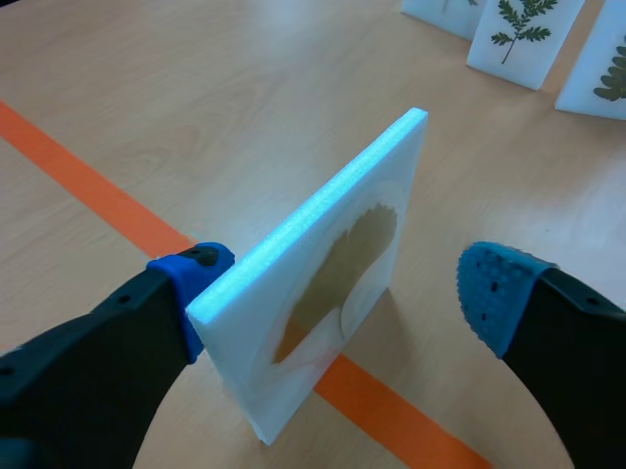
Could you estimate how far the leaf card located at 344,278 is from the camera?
Its depth is about 12.1 centimeters.

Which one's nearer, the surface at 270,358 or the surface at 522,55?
Closer: the surface at 270,358

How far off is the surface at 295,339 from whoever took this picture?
I'd say 11.1 centimeters.

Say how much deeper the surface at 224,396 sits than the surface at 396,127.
That's about 5.2 centimeters.

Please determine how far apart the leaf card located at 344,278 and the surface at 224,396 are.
About 7.9 centimeters, straight-line.

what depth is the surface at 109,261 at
19.7 centimeters from the camera.

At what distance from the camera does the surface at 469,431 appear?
Looks like 14.7 centimeters.

